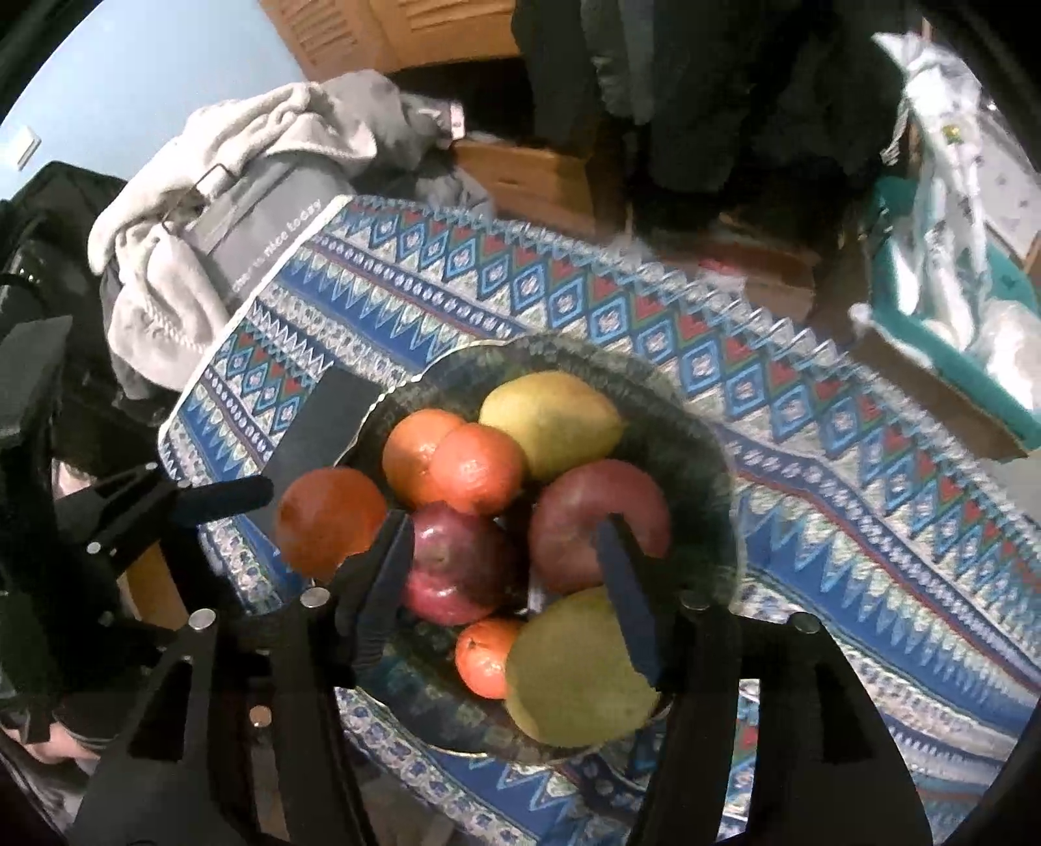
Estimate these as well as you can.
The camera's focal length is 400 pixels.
Before I pick it up, is the small orange at (479,465) wider than 70 mm?
A. No B. Yes
Answer:
A.
How far is the bowl from me, looking through this camera?
A. 203 mm B. 423 mm C. 1837 mm D. 881 mm
Answer:
A.
Judging from the image, how far is the small orange at (479,465) from the large orange at (330,515)?
A. 10 mm B. 79 mm C. 20 mm D. 40 mm
Answer:
B.
what depth is the large orange at (330,515) at
A. 183 mm B. 103 mm
Answer:
A.
From this vantage point, how far off is the small orange at (479,465)?
A. 21 mm B. 91 mm C. 44 mm D. 187 mm
Answer:
D.
